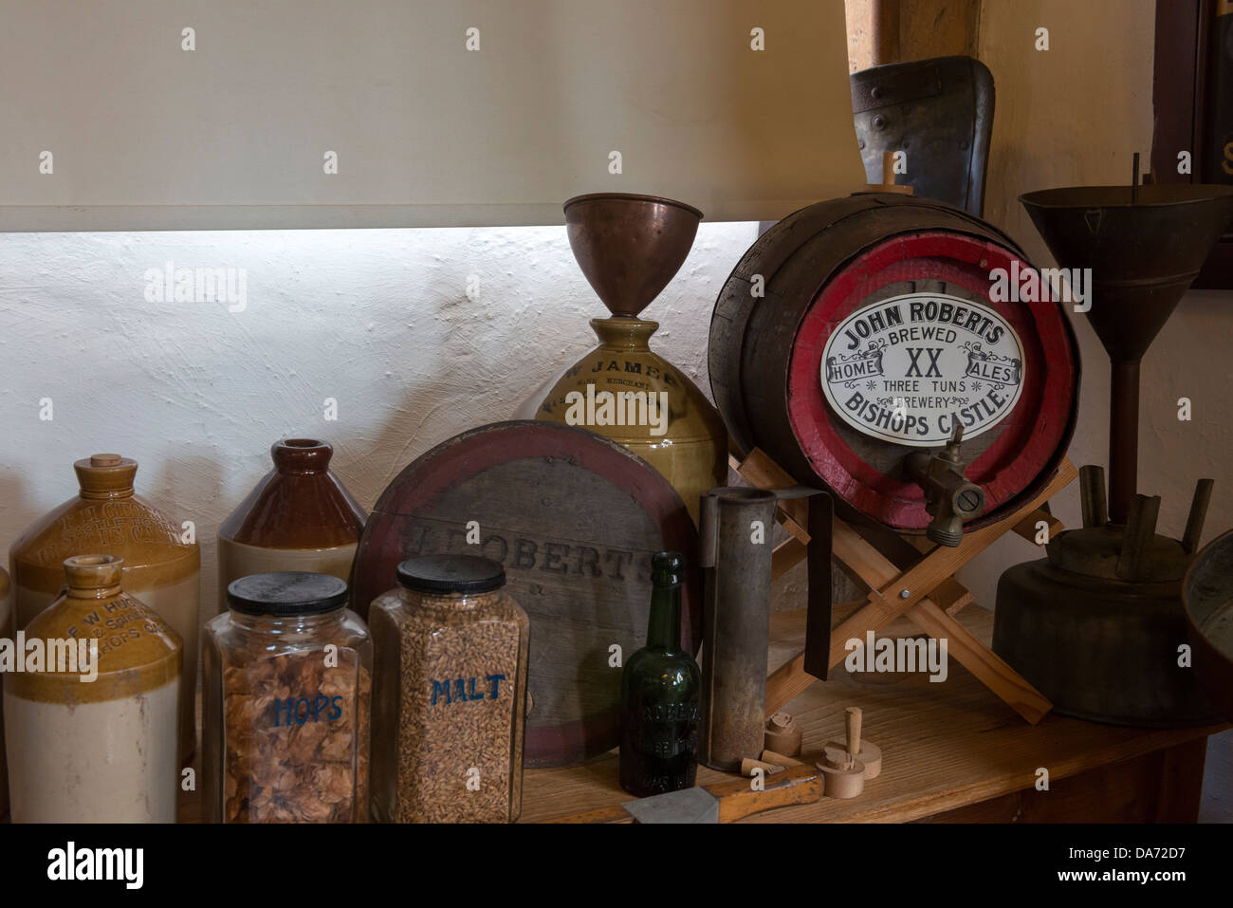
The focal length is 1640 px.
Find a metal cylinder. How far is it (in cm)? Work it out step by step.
Position in the image: (735, 621)
Edge pixels: (730, 770), (740, 489)
Apparent span = √((740 − 730)² + (770 − 489)²) = 281 px
Real span ≈ 29.7 cm
Distance from the camera = focal length × real span / apparent span = 1640 × 29.7 / 281 = 173.3 cm
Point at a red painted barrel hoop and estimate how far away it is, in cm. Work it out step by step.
Position in the image: (1018, 428)
Edge pixels: (793, 347), (1072, 403)
Apparent span = √((1072 − 793)² + (403 − 347)²) = 285 px
Real span ≈ 31.2 cm
Distance from the camera = focal length × real span / apparent span = 1640 × 31.2 / 285 = 179.5 cm
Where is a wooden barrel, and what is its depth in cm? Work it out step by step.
Position in the image: (894, 353)
Edge pixels: (716, 301), (1076, 409)
Apparent span = √((1076 − 716)² + (409 − 301)²) = 376 px
Real span ≈ 41.1 cm
Distance from the camera = focal length × real span / apparent span = 1640 × 41.1 / 376 = 179.3 cm
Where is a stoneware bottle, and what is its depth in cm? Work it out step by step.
Position in the image: (127, 541)
Edge pixels: (68, 501), (196, 735)
Apparent span = √((196 − 68)² + (735 − 501)²) = 267 px
Real span ≈ 27.3 cm
Distance from the camera = focal length × real span / apparent span = 1640 × 27.3 / 267 = 167.7 cm
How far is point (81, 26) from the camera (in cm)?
189.6
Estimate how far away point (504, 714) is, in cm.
157.4
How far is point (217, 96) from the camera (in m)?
1.947
